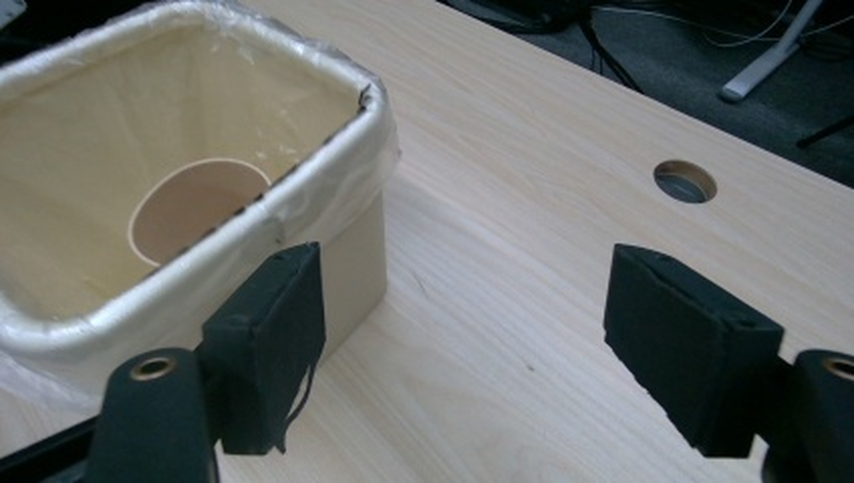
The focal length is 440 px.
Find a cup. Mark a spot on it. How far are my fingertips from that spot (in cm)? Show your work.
Where the fingertips would meet: pixel (460, 266), depth ≈ 11.2 cm
Cup: pixel (196, 206), depth ≈ 24.0 cm
Ahead = object depth - fingertip depth = 24.0 - 11.2 = 12.8 cm
Right of the fingertips ≈ -13.5 cm
Down from the fingertips ≈ -2.6 cm
Total distance = √(ahead² + right² + down²) = √(12.8² + (-13.5)² + (-2.6)²) = 18.8 cm
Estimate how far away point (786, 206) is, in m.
0.342
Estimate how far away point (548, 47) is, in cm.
156.0
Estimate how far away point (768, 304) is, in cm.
29.1
